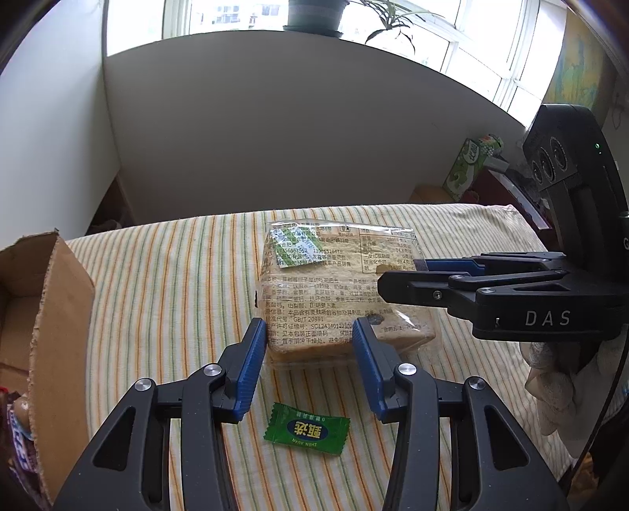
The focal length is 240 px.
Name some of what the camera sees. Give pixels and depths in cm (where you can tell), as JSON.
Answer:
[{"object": "open cardboard box", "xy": [59, 315]}, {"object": "small green candy", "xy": [307, 431], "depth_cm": 11.3}, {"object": "striped cloth", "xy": [157, 283], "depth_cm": 15.7}, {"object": "bagged sliced bread", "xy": [334, 291], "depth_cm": 13.3}]

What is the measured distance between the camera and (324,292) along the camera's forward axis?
0.132 meters

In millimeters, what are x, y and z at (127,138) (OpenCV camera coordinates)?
(-452, -303, 413)

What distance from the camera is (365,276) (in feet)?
0.462

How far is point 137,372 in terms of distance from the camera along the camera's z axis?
0.377 ft

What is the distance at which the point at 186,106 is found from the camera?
1.368 feet

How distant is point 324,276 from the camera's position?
0.452ft

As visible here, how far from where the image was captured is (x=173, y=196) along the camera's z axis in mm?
592

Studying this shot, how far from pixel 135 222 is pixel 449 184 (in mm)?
1126

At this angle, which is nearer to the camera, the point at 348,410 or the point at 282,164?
the point at 348,410

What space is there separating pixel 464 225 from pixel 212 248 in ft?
0.967

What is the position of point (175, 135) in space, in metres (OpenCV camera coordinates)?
(-0.328, -0.305, 0.461)

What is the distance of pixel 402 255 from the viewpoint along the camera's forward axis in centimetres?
15.3

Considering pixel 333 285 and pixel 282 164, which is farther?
pixel 282 164

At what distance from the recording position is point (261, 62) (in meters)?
0.389

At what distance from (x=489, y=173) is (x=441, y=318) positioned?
753 mm

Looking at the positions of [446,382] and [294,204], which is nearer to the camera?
[446,382]

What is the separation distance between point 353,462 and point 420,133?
805 mm
